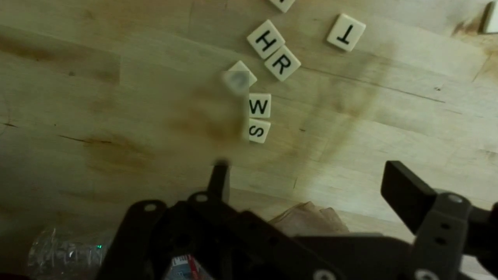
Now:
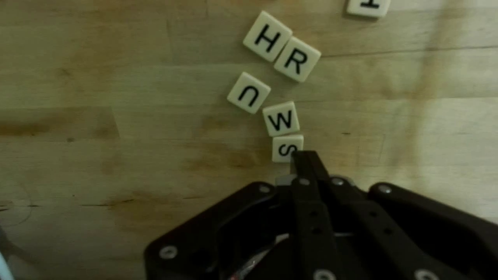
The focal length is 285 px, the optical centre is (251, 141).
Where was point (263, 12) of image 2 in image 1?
[268, 20]
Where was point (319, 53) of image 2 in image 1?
[299, 63]
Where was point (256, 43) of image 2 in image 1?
[256, 42]
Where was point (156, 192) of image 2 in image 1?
[135, 140]
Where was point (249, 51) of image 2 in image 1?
[249, 46]
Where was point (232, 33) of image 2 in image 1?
[240, 28]
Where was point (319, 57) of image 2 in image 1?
[299, 66]
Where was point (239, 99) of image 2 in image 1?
[229, 81]
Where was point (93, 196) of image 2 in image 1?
[74, 130]
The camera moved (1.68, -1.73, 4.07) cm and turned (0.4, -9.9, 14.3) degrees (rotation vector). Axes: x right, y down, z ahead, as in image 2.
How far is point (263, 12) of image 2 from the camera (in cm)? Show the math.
In image 1: (268, 20)
Lens distortion: small
Corrected for the turn = (268, 20) rotated by (-0.4, 9.9, -14.3) degrees = (287, 14)
Parallax in x = 287 - 263 = 24 px
Pixels from centre = 287 - 251 = 36 px
Depth = (focal length * move right - pixels from centre * move ahead) / parallax = (285 * 1.68 - 36 * 4.07) / 24 = (478.8 - 146.52) / 24 = 332.28 / 24 = 13.8 cm
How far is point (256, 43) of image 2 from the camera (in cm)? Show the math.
In image 1: (256, 42)
Lens distortion: small
Corrected for the turn = (256, 42) rotated by (-0.4, 9.9, -14.3) degrees = (280, 39)
Parallax in x = 280 - 256 = 24 px
Pixels from centre = 280 - 251 = 29 px
Depth = (focal length * move right - pixels from centre * move ahead) / parallax = (285 * 1.68 - 29 * 4.07) / 24 = (478.8 - 118.03) / 24 = 360.77 / 24 = 15.0 cm
